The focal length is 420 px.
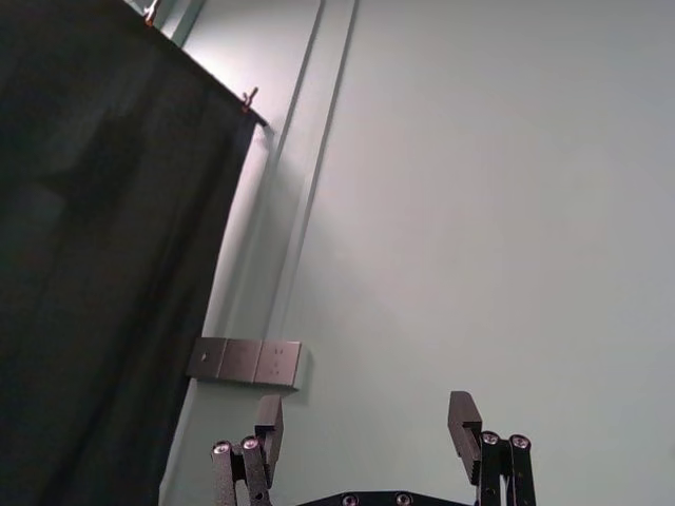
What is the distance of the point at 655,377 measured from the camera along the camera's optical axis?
608 millimetres

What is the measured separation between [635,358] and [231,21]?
5.308ft

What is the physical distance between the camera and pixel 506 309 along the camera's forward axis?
732 millimetres

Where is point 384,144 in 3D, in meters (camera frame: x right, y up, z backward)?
(0.117, 0.265, -1.011)

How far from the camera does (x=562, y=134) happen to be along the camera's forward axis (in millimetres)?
843

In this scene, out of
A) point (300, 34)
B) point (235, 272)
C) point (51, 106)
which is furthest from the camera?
point (300, 34)

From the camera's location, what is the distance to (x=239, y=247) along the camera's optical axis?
1.024 metres

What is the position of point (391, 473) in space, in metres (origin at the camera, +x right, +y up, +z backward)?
(0.091, -0.360, -0.675)

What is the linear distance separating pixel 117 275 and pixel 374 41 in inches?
37.44

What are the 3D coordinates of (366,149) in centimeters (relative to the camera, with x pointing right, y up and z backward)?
(7.5, 25.9, -102.6)

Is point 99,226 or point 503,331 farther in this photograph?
point 99,226

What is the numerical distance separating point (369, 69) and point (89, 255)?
85.8cm

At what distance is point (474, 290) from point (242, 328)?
1.620 feet

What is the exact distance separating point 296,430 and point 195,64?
91.3cm

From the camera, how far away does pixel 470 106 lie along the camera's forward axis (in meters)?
0.965

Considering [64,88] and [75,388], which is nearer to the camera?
[75,388]

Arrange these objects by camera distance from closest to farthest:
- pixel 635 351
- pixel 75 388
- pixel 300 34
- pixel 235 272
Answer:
pixel 635 351
pixel 75 388
pixel 235 272
pixel 300 34

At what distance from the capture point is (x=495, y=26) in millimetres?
1060

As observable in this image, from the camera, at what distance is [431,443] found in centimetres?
67.6

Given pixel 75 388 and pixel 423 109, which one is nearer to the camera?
pixel 75 388

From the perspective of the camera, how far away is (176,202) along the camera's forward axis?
0.954 metres

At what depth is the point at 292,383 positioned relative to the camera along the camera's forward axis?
0.772m

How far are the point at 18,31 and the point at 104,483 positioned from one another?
83.8 cm
